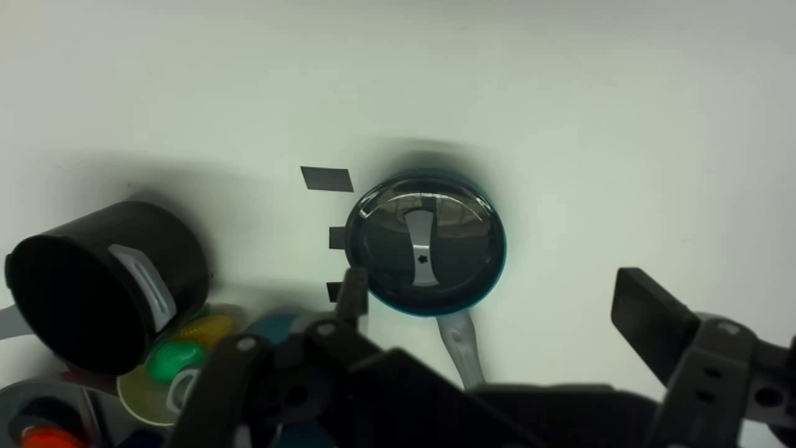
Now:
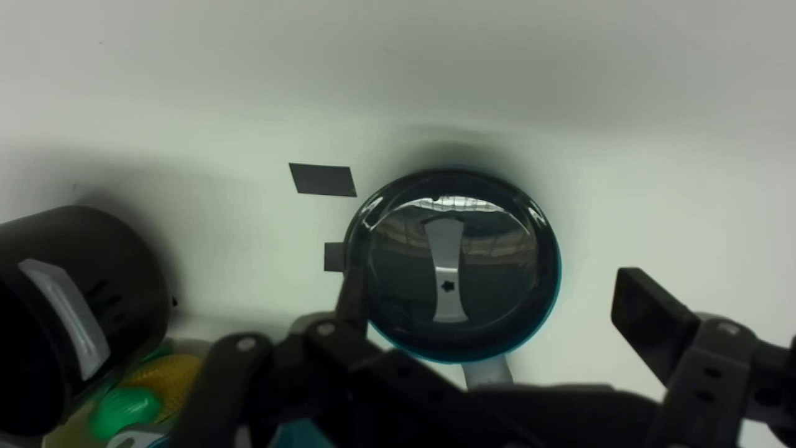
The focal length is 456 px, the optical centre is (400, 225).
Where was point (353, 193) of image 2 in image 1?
[351, 189]
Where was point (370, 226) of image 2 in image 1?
[366, 215]
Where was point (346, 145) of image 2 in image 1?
[343, 152]
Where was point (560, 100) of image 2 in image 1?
[506, 119]
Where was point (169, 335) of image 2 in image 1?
[208, 300]
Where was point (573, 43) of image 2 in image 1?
[514, 77]
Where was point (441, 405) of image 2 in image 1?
on the gripper
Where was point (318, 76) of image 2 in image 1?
[322, 100]
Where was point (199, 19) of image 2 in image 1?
[229, 56]
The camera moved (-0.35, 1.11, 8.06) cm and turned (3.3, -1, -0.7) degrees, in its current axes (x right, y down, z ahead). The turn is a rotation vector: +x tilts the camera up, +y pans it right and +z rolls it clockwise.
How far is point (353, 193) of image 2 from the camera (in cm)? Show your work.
Same point in image 1: (351, 189)
Lens distortion: small
Corrected for the turn = (351, 189) rotated by (-3.3, 1, 0.7) degrees = (359, 215)
Shift in y = 215 - 193 = 22 px
Pixels from centre = 215 - 225 = -10 px
Depth = (focal length * move down - pixels from centre * move ahead) / shift = (456 * 1.11 - (-10) * 8.06) / 22 = (506.16 - (-80.6)) / 22 = 586.76 / 22 = 26.7 cm
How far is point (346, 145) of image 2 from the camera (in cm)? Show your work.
Same point in image 1: (343, 152)
Lens distortion: small
Corrected for the turn = (343, 152) rotated by (-3.3, 1, 0.7) degrees = (352, 178)
Shift in y = 178 - 145 = 33 px
Pixels from centre = 178 - 225 = -47 px
Depth = (focal length * move down - pixels from centre * move ahead) / shift = (456 * 1.11 - (-47) * 8.06) / 33 = (506.16 - (-378.82)) / 33 = 884.98 / 33 = 26.8 cm
